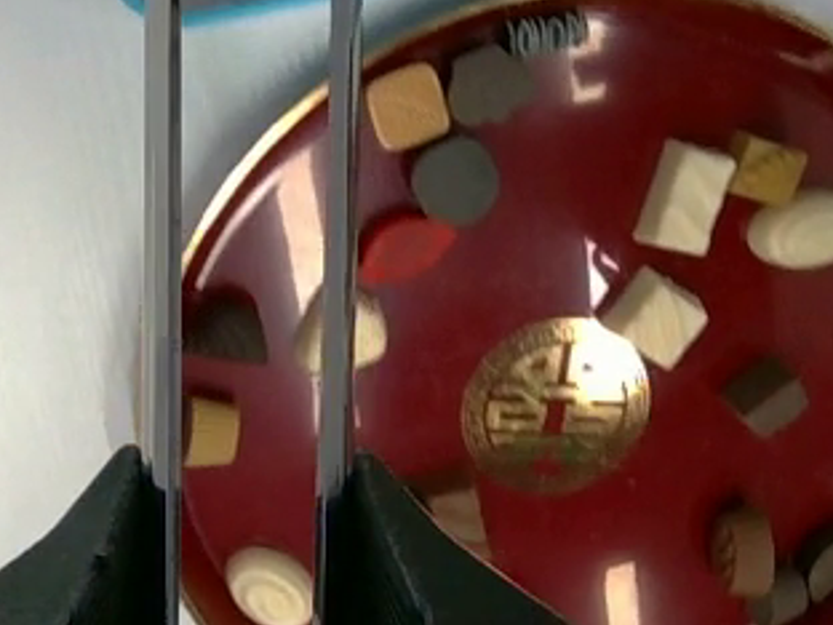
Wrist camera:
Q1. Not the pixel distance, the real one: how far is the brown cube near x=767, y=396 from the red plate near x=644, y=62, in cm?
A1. 12.5cm.

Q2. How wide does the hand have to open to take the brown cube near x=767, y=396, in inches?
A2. 0.9in.

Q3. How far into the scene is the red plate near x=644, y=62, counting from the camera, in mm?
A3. 341mm.

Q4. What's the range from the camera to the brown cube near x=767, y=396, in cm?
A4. 36.7cm.

